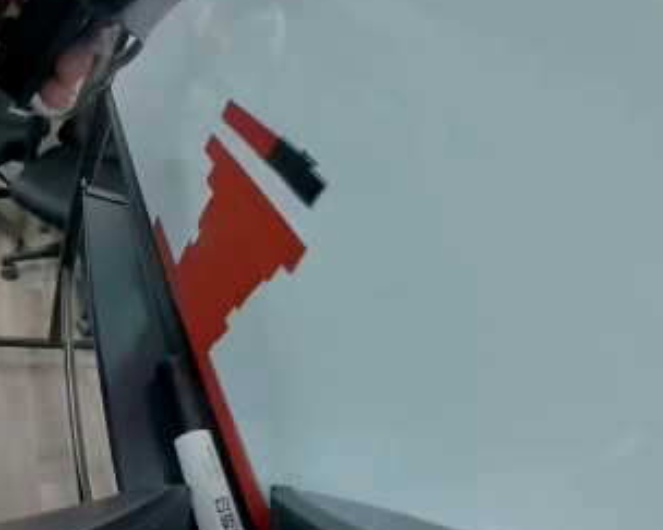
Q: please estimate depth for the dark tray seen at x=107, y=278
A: Approx. 6.5 inches.
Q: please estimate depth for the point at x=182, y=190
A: Approx. 7.4 inches.
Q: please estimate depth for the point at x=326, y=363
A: Approx. 4.0 inches.
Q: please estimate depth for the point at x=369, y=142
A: Approx. 4.3 inches.
